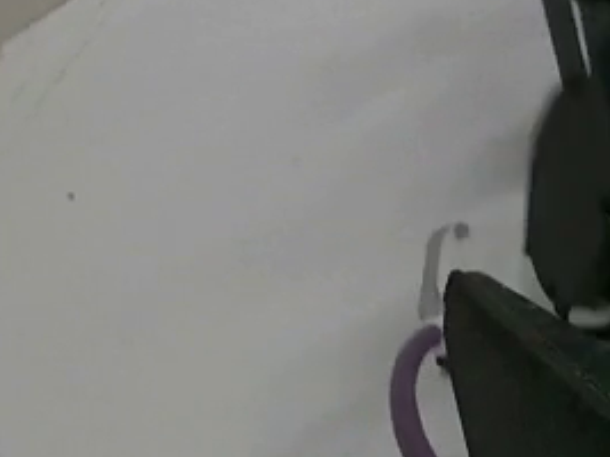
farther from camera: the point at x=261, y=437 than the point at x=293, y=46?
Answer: No
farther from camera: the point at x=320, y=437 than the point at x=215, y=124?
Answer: No
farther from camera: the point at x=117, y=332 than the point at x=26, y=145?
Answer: No
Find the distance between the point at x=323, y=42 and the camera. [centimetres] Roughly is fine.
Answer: 61 centimeters
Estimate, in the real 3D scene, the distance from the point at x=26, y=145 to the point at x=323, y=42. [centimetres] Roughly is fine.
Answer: 24 centimeters
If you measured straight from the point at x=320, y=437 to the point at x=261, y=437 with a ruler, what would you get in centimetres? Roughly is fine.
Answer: 3 centimeters
